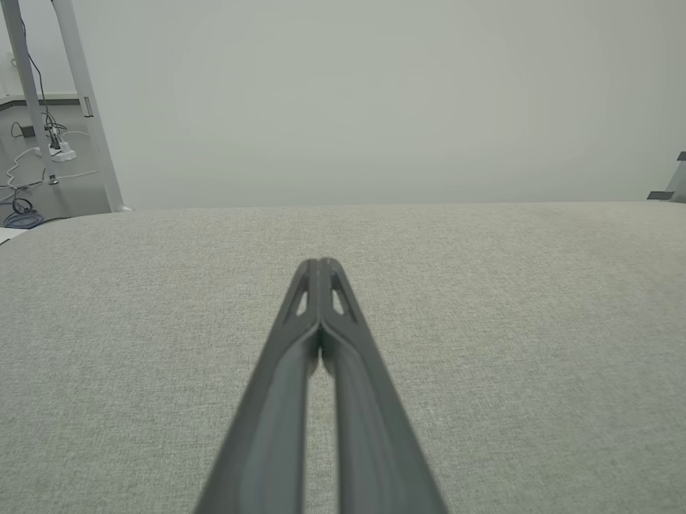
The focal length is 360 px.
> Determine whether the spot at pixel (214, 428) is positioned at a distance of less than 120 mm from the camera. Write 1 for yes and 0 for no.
0
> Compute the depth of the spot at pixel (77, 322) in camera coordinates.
~262 mm.
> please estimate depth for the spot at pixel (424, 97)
~638 mm.
